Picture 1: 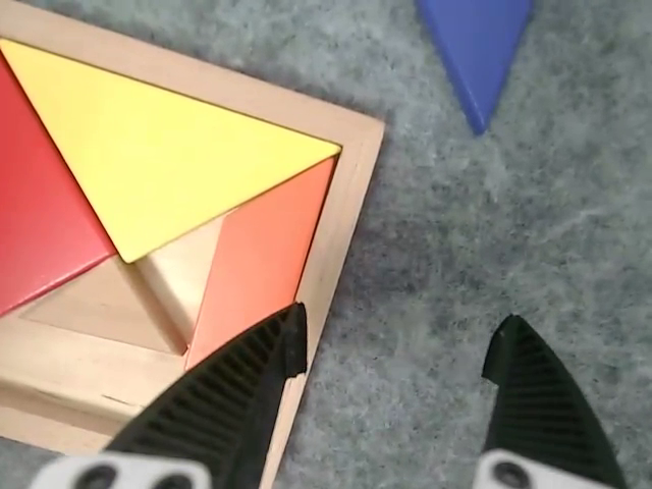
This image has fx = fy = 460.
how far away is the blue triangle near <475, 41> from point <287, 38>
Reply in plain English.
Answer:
approx 5.3 centimeters
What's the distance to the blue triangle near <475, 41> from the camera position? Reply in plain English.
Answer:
Around 12.8 centimeters.
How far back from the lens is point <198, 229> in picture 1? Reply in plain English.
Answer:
Around 14.0 centimeters.
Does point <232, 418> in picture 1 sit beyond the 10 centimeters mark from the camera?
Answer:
no
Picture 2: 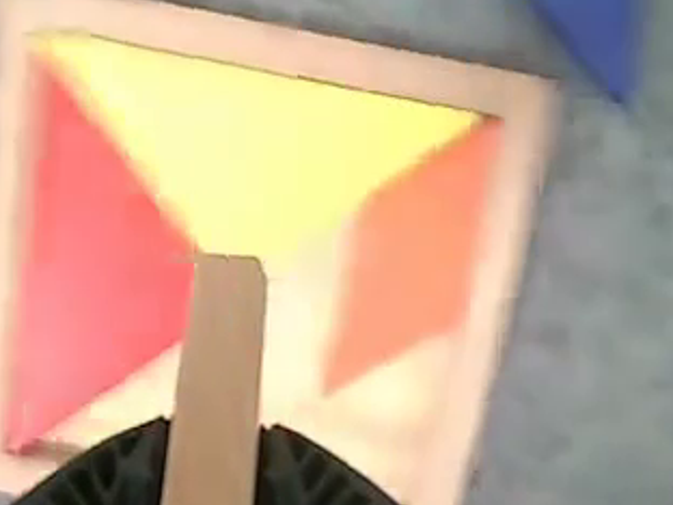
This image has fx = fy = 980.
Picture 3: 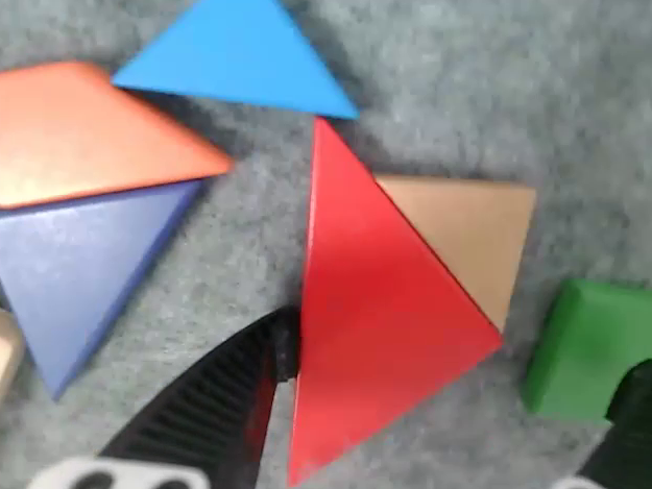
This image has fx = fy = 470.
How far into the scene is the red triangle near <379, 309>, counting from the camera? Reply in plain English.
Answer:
Around 10.7 centimeters.
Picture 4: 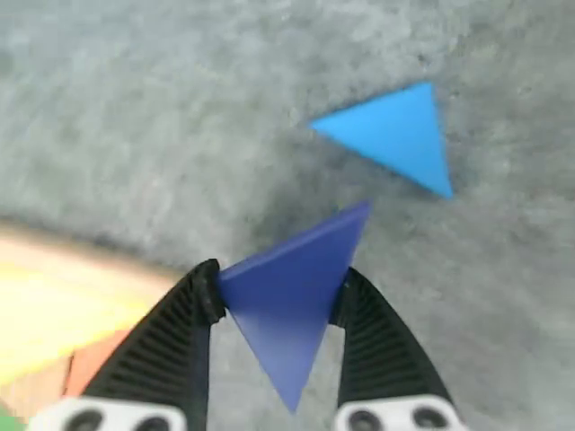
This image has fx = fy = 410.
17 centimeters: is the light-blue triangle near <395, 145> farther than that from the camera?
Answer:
no
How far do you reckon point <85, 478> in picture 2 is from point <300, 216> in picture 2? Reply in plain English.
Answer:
I get 12.7 centimeters.
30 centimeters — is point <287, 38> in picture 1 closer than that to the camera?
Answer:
yes
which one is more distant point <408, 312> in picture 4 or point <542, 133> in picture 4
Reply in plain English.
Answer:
Point <408, 312> in picture 4 is further.
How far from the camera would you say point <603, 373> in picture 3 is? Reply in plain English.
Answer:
Close to 11.4 centimeters.
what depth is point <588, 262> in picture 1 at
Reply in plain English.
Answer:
It's 14.4 centimeters away.
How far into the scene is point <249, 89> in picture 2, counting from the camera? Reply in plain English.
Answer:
Estimated at 22.1 centimeters.
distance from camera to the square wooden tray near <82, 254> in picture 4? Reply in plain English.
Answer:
The square wooden tray near <82, 254> in picture 4 sits about 13.2 centimeters away.
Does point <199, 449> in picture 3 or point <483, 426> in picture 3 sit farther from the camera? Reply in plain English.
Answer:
Point <483, 426> in picture 3 is deeper.
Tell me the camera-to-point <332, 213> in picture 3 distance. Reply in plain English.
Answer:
Close to 9.8 centimeters.
